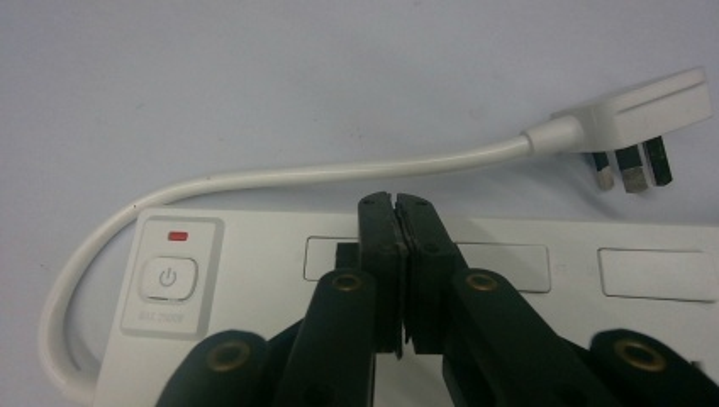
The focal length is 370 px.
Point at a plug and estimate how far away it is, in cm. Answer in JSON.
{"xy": [624, 119], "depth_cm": 11.0}
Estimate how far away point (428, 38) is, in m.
0.169
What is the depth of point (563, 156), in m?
0.143
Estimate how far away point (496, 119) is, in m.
0.152
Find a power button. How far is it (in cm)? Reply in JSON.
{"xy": [170, 272], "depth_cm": 11.9}
